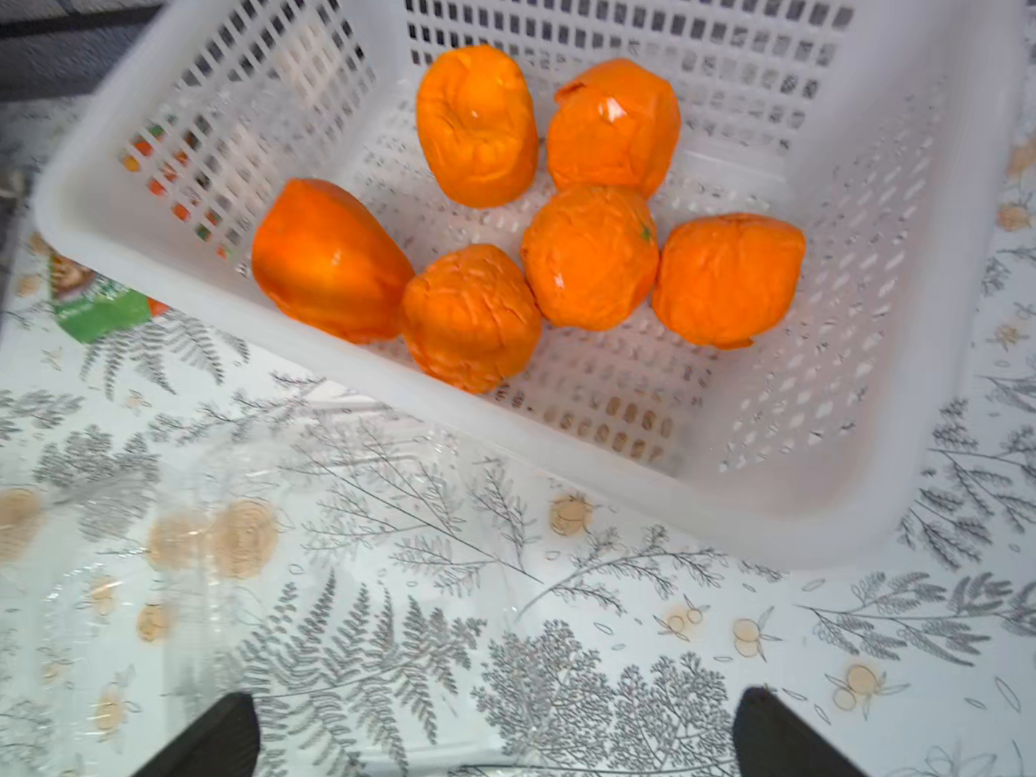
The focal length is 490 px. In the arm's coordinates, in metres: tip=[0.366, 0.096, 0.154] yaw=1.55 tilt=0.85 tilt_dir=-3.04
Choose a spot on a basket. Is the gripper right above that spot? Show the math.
Basket: at (849, 105)
Where the gripper would land: (529, 677)
Gap right in the picture ≈ 0.169 m
Gap up in the picture ≈ 0.253 m
Picture right, in the arm's axes = (cos(yaw), sin(yaw)) = (cos(1.55), sin(1.55)) = (0.021, 1.000)
Picture up, in the arm's axes = (-sin(yaw), cos(yaw)) = (-1.000, 0.021)
Move = gap right × picture right + gap up × picture up = 0.169 × (0.021, 1.000) + 0.253 × (-1.000, 0.021) = (-0.249, 0.174) m
New position = tip + move = (0.366, 0.096) + (-0.249, 0.174) = (0.117, 0.270) m
Distance to move = √((-0.249)² + 0.174²) = 0.304 m
Lined up (within 0.02 m)? 0.304 ≥ 0.02, so no
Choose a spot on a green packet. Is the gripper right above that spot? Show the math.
Green packet: at (97, 306)
Where the gripper would land: (529, 677)
Gap right in the picture ≈ -0.276 m
Gap up in the picture ≈ 0.200 m
Picture right, in the arm's axes = (cos(yaw), sin(yaw)) = (cos(1.55), sin(1.55)) = (0.021, 1.000)
Picture up, in the arm's axes = (-sin(yaw), cos(yaw)) = (-1.000, 0.021)
Move = gap right × picture right + gap up × picture up = -0.276 × (0.021, 1.000) + 0.200 × (-1.000, 0.021) = (-0.206, -0.272) m
New position = tip + move = (0.366, 0.096) + (-0.206, -0.272) = (0.160, -0.176) m
Distance to move = √((-0.206)² + (-0.272)²) = 0.341 m
Lined up (within 0.02 m)? 0.341 ≥ 0.02, so no
